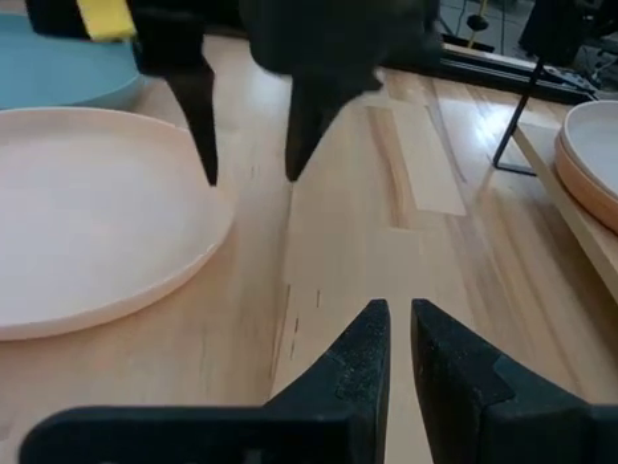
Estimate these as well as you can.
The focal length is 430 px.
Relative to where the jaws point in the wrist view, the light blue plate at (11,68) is 6.5 cm up.
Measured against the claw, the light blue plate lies left.
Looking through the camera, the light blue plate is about 33.7 cm away.
